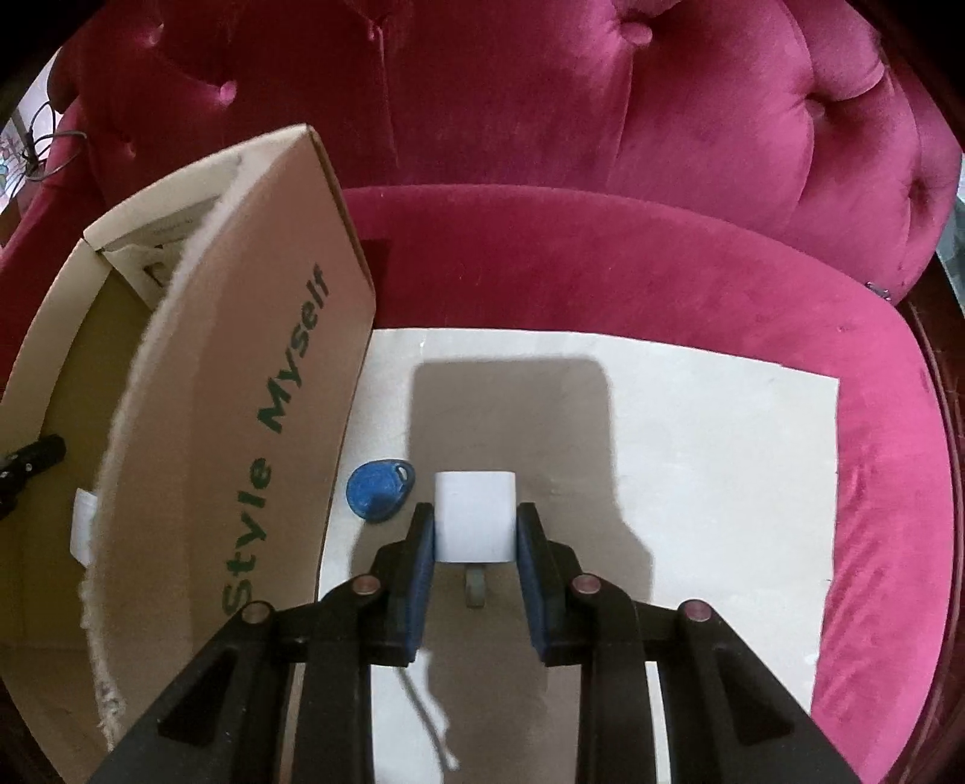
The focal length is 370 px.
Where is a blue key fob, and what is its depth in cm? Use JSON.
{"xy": [379, 490], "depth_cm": 15.6}
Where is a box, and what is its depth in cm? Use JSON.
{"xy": [240, 392], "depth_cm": 9.3}
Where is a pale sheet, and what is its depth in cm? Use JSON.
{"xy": [693, 453], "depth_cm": 14.9}
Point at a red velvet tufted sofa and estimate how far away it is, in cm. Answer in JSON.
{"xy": [603, 254], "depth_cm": 20.6}
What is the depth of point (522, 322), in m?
0.19
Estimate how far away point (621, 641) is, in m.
0.06
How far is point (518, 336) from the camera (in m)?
0.18
